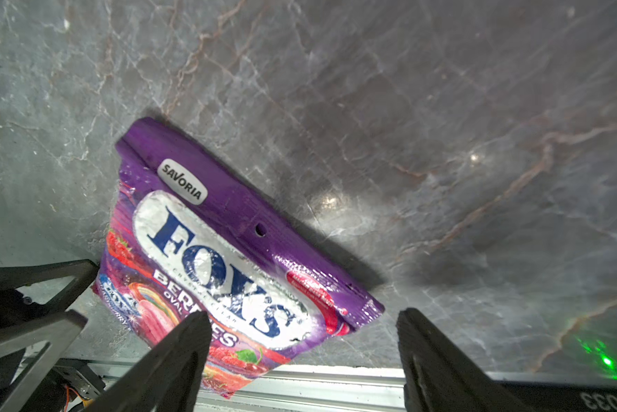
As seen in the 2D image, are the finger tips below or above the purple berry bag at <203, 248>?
The finger tips appear below the purple berry bag at <203, 248> in the 2D image.
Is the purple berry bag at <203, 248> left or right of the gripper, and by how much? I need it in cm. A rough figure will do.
Left 5 centimeters.
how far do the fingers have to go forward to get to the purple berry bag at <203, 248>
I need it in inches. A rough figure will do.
1 inch.
